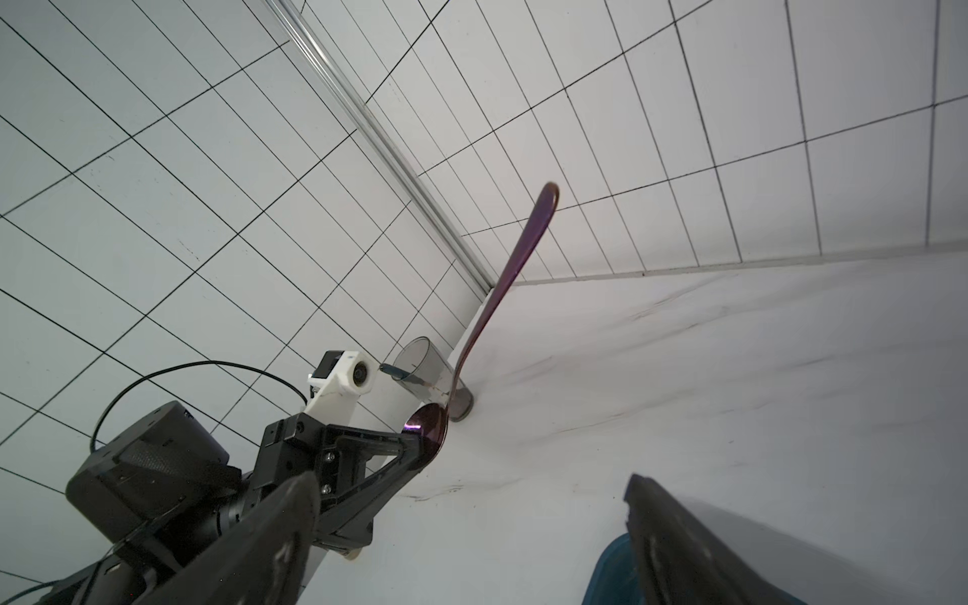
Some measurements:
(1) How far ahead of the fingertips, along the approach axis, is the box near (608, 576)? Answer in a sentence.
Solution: It's 90 mm.
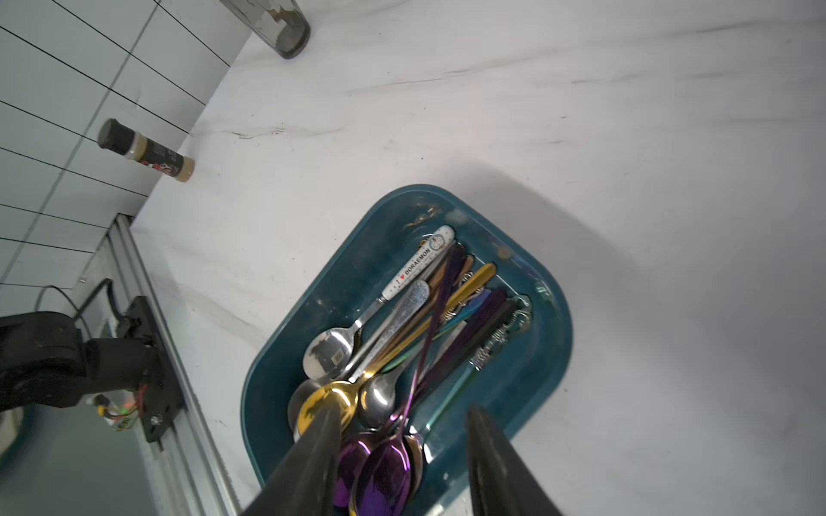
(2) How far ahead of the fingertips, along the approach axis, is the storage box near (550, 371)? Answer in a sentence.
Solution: It's 51 mm.
